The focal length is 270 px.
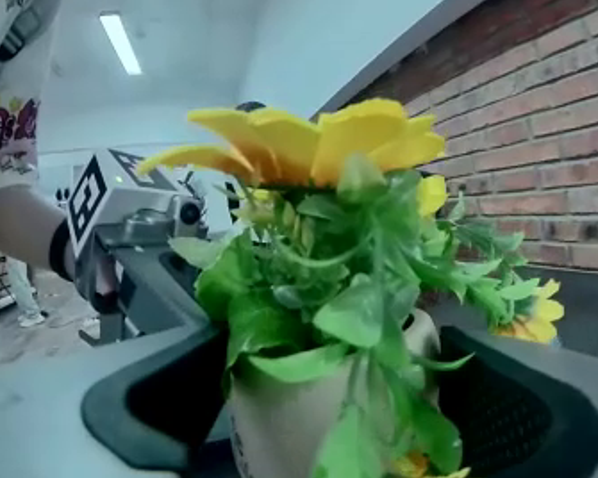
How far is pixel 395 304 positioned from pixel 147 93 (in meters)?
3.924

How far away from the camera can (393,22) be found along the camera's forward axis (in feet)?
2.117

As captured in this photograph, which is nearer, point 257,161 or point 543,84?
point 257,161

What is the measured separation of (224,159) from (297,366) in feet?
0.192

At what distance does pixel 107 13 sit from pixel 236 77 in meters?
1.711

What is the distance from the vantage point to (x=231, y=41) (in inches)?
95.09

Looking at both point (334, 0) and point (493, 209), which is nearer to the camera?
point (493, 209)

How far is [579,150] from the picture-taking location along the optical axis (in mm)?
355

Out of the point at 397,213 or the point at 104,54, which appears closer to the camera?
the point at 397,213

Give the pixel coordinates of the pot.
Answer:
(268, 437)

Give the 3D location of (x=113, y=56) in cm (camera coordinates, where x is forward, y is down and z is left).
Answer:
(236.9, -196.5, 217.8)

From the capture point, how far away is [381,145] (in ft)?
0.216

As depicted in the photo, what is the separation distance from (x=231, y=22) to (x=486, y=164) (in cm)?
272.6

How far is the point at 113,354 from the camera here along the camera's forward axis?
0.059 metres

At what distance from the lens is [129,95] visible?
9.369 ft

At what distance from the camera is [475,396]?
62 mm

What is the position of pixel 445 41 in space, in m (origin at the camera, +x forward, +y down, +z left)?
(0.609, -0.586, -0.433)

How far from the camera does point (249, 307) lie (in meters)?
0.079
